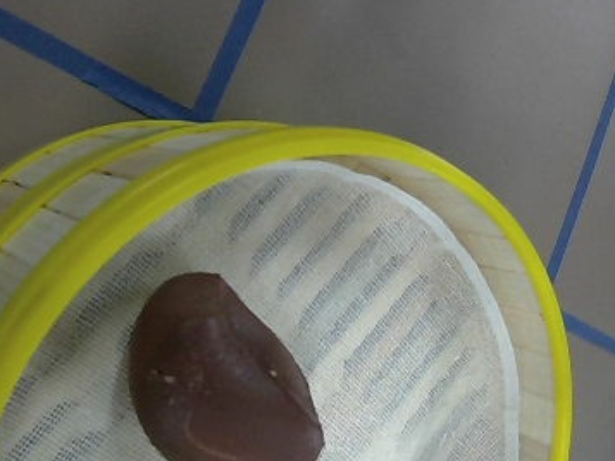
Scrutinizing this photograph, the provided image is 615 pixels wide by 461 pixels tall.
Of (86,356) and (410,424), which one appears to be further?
(410,424)

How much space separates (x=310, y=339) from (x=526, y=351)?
8.5 centimetres

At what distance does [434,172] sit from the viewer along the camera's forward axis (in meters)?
0.25

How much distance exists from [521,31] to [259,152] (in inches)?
10.57

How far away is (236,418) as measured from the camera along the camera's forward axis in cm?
21.9

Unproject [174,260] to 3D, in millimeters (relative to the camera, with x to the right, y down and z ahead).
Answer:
(-40, 9, 237)

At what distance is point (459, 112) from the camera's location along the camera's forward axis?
0.42m

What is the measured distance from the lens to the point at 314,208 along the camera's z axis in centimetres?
25.8

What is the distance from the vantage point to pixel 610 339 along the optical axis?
507mm

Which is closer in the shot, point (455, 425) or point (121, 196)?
point (121, 196)

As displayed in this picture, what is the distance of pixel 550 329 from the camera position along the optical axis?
28.8cm

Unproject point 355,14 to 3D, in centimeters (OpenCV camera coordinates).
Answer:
(2.2, -10.0, 37.3)

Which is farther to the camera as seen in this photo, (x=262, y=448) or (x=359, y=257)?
(x=359, y=257)

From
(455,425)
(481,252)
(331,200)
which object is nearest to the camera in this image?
(331,200)

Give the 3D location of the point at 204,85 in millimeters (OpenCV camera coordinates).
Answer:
(-43, -61, 334)

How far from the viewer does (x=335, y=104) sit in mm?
372

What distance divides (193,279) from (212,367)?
0.03 metres

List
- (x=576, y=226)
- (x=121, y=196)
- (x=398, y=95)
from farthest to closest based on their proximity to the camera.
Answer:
(x=576, y=226) → (x=398, y=95) → (x=121, y=196)

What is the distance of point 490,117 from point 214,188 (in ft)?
0.78

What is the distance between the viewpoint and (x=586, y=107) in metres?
0.47

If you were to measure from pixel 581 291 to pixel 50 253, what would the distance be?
1.220 feet

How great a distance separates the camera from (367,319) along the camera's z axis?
28.4 centimetres

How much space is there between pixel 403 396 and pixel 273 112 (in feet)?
0.45
